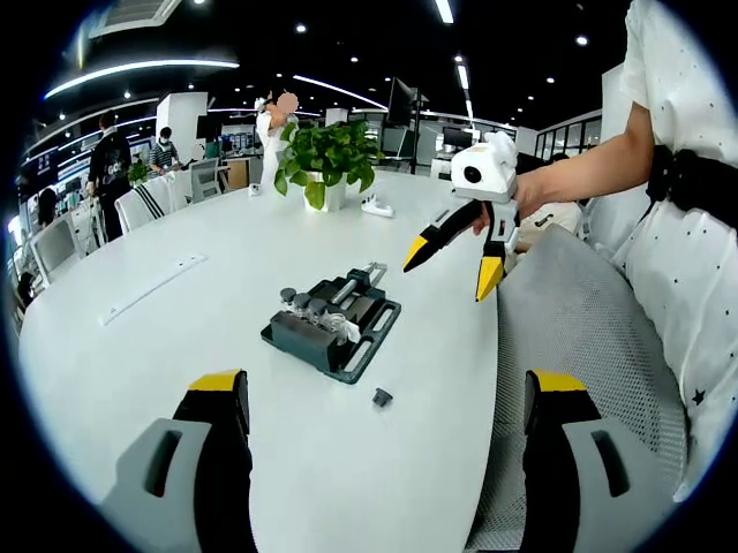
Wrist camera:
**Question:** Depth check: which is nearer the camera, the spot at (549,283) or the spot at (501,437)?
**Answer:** The spot at (501,437), by the look of it.

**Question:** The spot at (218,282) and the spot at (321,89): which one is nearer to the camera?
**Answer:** The closer one is the spot at (218,282).

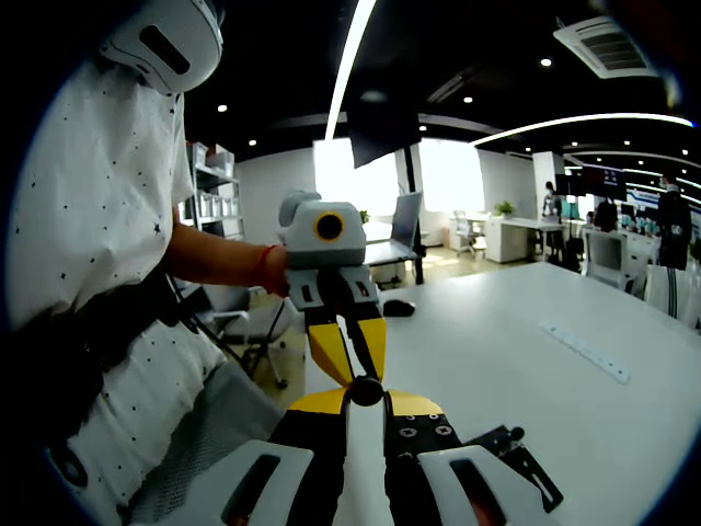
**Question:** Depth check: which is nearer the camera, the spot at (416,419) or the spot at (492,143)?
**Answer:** The spot at (416,419), by the look of it.

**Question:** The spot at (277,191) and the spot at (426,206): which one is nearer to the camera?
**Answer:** The closer one is the spot at (277,191).

